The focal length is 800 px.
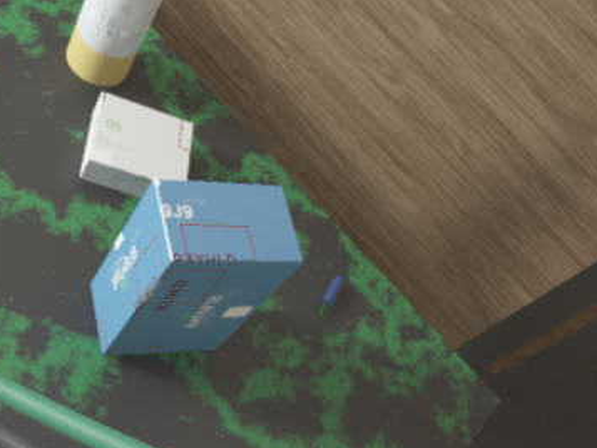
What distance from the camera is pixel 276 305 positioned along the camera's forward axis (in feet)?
2.367

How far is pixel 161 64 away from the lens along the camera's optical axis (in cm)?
81.0

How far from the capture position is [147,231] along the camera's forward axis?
0.536m

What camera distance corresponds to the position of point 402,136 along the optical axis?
1.131 m

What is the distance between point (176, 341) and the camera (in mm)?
626

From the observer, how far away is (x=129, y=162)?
0.686 meters

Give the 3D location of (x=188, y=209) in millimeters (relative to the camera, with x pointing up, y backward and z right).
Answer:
(9, -528, -73)

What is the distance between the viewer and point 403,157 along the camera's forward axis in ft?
3.759

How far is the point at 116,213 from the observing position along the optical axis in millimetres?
689

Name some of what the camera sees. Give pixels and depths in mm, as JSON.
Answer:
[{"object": "box", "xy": [134, 146], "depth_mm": 699}]
